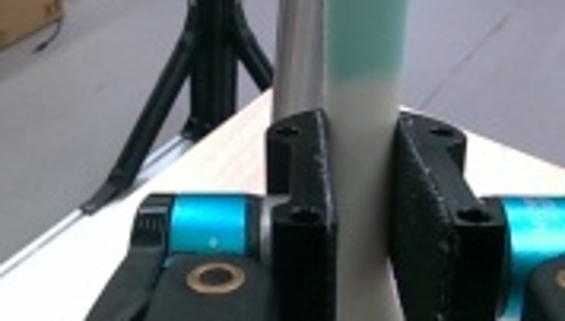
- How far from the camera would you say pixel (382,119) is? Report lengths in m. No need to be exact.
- The depth is 0.1 meters.
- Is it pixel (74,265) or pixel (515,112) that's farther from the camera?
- It's pixel (515,112).
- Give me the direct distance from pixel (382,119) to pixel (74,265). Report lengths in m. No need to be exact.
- 0.4 meters or so.
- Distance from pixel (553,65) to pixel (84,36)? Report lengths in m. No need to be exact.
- About 1.4 meters, straight-line.
